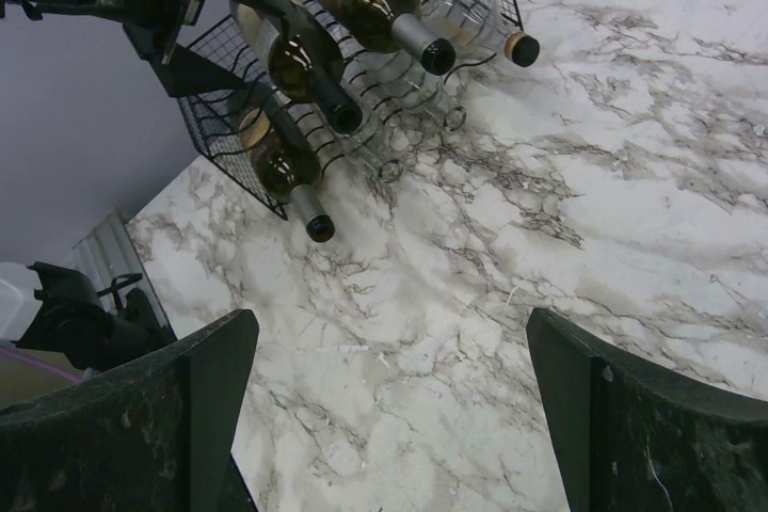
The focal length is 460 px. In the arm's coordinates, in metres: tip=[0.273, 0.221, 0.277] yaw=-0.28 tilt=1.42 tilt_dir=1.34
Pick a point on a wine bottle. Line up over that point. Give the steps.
Wine bottle: at (299, 58)
Going straight down, the gripper lands at: (524, 445)
Offset right in the picture ≈ -0.138 m
Offset up in the picture ≈ 0.324 m
Picture right, in the arm's axes = (cos(yaw), sin(yaw)) = (cos(-0.28), sin(-0.28)) = (0.961, -0.276)
Picture up, in the arm's axes = (-sin(yaw), cos(yaw)) = (0.276, 0.961)
Move = offset right · picture right + offset up · picture up = -0.138 · (0.961, -0.276) + 0.324 · (0.276, 0.961) = (-0.043, 0.349) m
Goal = tip + move = (0.273, 0.221) + (-0.043, 0.349) = (0.230, 0.570) m
Length of the move = √((-0.043)² + 0.349²) = 0.352 m
Lined up to begin with (within 0.02 m)? 0.352 ≥ 0.02, so no
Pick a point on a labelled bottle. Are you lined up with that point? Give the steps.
Labelled bottle: at (280, 155)
Going straight down, the gripper lands at: (524, 445)
Offset right in the picture ≈ -0.218 m
Offset up in the picture ≈ 0.309 m
Picture right, in the arm's axes = (cos(yaw), sin(yaw)) = (cos(-0.28), sin(-0.28)) = (0.961, -0.276)
Picture up, in the arm's axes = (-sin(yaw), cos(yaw)) = (0.276, 0.961)
Move = offset right · picture right + offset up · picture up = -0.218 · (0.961, -0.276) + 0.309 · (0.276, 0.961) = (-0.124, 0.357) m
Goal = tip + move = (0.273, 0.221) + (-0.124, 0.357) = (0.149, 0.578) m
Length of the move = √((-0.124)² + 0.357²) = 0.378 m
Lined up (within 0.02 m)? 0.378 ≥ 0.02, so no
